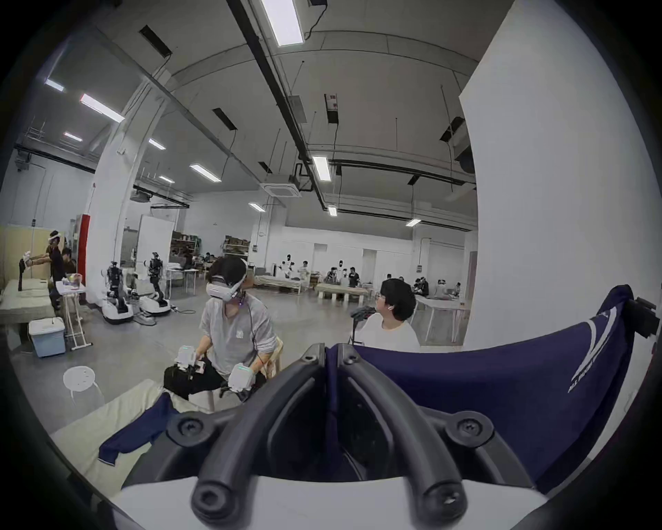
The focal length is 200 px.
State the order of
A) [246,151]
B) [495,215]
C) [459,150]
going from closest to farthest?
[495,215], [459,150], [246,151]

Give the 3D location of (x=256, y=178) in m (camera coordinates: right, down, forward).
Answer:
(-2.940, -3.387, 6.839)

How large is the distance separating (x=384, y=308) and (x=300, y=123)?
5864 millimetres

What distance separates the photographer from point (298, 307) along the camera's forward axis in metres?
5.793

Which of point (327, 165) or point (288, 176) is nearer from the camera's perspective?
point (327, 165)

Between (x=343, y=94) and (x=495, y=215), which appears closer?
(x=495, y=215)

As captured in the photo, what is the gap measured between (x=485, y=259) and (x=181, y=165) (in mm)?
10468

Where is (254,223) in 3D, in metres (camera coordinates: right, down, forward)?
(-3.685, -2.012, 8.851)

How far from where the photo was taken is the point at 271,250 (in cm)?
878.7

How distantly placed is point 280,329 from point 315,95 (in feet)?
18.058

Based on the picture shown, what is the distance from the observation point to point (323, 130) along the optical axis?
198.79 inches

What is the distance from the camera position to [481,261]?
1.097 metres

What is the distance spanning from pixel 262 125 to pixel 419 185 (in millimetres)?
6733

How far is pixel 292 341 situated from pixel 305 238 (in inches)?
239.64

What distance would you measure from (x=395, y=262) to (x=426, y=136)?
5.463 meters

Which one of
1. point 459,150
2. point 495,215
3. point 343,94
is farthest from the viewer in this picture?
point 343,94

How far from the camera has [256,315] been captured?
110.7 centimetres

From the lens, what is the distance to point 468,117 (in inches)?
42.87

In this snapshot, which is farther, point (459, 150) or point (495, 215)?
point (459, 150)

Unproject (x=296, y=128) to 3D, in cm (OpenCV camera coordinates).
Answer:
(-63.2, -245.0, 293.4)

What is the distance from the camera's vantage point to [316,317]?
4959 millimetres

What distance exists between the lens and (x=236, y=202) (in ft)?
29.123

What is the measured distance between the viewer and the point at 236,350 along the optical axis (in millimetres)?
1043
